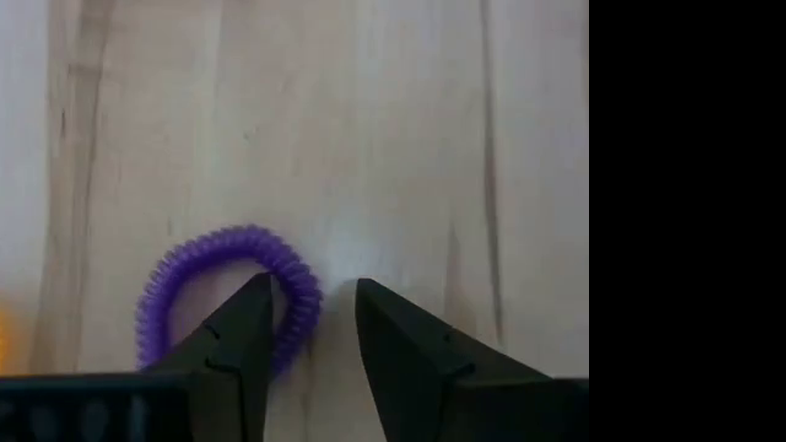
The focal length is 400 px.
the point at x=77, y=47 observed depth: 0.12 m
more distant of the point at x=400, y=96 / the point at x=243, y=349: the point at x=400, y=96
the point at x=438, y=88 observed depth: 0.13 m
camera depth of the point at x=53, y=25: 0.12 m
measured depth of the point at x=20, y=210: 0.11 m
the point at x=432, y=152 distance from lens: 0.12 m
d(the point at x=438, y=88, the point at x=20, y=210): 0.13 m
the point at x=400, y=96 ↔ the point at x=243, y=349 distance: 0.10 m
